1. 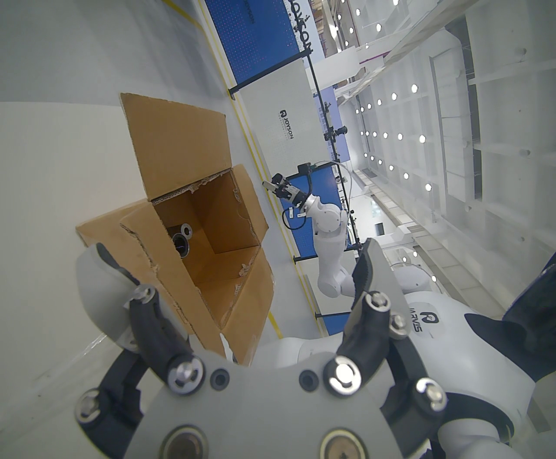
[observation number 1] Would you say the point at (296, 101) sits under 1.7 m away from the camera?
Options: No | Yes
No
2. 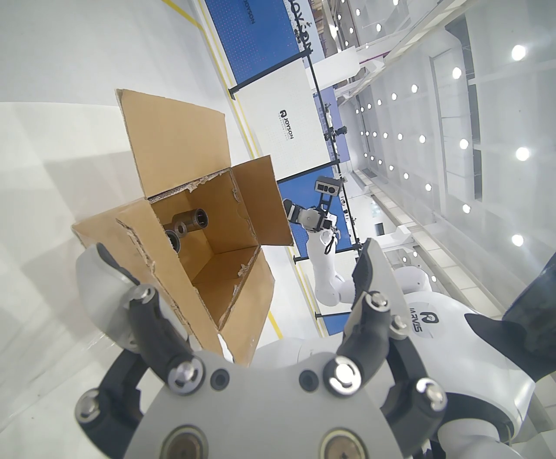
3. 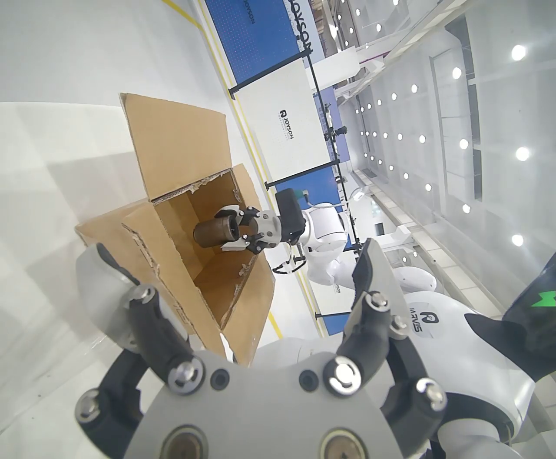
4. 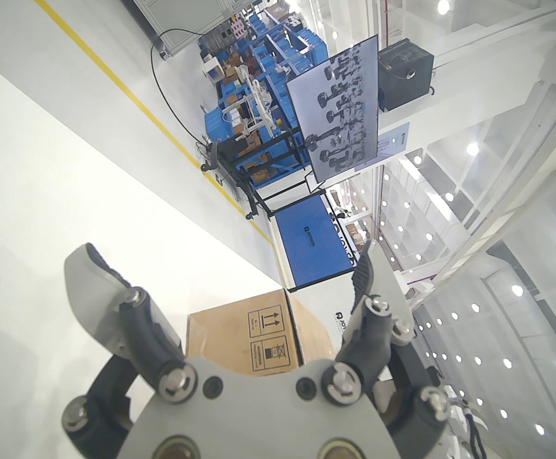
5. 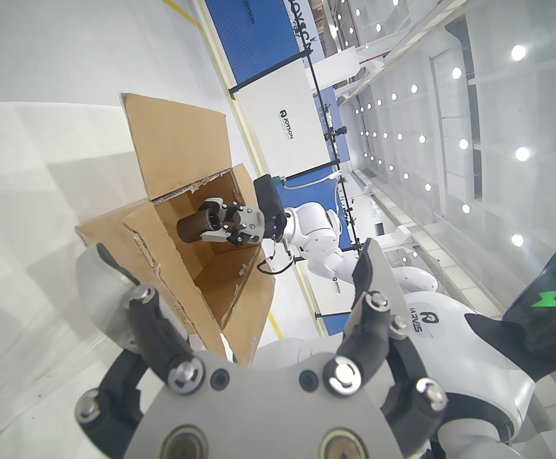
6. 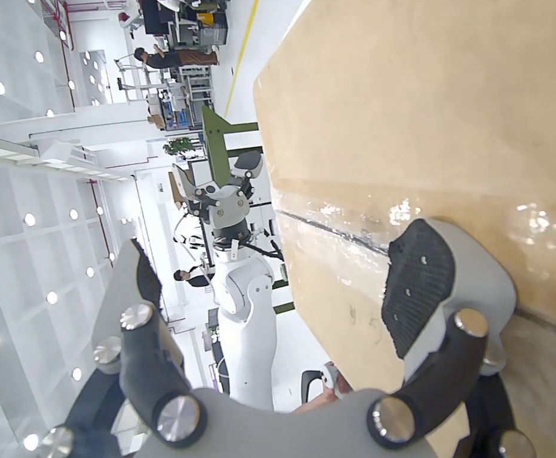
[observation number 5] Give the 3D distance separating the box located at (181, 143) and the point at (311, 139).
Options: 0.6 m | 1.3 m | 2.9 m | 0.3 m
2.9 m
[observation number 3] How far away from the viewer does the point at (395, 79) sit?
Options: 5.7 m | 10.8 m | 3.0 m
5.7 m
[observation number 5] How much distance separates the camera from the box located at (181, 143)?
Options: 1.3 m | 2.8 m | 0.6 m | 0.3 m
0.3 m
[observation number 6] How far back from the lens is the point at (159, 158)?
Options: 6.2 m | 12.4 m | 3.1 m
6.2 m
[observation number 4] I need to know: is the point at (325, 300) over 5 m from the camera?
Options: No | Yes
No
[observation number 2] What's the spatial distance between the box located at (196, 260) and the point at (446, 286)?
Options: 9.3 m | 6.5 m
6.5 m
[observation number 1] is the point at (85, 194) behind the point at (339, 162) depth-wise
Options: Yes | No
No
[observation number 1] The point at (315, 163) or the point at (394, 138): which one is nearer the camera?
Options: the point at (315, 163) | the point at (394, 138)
the point at (315, 163)
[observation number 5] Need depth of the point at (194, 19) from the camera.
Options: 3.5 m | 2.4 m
2.4 m
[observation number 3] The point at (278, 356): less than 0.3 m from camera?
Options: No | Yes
No
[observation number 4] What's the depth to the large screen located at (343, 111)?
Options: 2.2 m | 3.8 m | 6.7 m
2.2 m
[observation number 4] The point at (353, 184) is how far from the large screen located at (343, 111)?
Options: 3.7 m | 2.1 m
3.7 m
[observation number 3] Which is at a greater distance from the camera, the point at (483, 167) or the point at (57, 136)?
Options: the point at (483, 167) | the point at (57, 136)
the point at (483, 167)
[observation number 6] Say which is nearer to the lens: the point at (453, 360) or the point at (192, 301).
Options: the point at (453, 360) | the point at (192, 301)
the point at (453, 360)
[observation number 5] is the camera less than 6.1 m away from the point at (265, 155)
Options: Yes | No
Yes
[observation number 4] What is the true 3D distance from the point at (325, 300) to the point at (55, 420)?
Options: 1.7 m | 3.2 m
3.2 m
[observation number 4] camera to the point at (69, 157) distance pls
0.2 m
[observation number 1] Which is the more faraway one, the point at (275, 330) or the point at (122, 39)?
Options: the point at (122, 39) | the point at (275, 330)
the point at (275, 330)
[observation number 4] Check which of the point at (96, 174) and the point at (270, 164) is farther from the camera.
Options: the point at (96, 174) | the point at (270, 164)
the point at (270, 164)
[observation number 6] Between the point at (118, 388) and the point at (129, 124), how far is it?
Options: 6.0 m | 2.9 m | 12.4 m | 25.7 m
6.0 m
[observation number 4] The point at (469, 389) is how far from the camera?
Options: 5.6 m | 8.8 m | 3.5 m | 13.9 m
5.6 m
